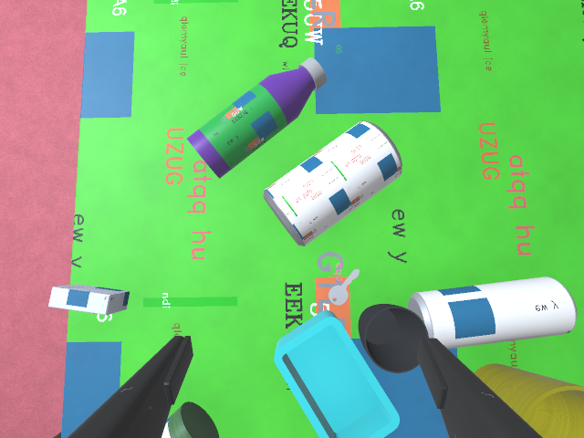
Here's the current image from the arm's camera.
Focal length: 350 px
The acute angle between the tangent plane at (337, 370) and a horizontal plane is 0 degrees.
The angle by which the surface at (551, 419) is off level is 82 degrees.
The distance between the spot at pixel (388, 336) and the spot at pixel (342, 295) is 60 mm.
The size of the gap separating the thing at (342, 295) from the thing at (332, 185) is 54 mm.
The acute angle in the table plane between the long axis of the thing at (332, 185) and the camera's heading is 57 degrees.
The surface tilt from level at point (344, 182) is 17 degrees.
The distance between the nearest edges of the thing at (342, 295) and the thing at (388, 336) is 19 mm.
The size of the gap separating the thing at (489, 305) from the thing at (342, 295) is 54 mm.
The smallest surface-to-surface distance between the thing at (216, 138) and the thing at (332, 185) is 41 mm.
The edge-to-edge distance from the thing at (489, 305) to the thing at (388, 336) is 6 mm.
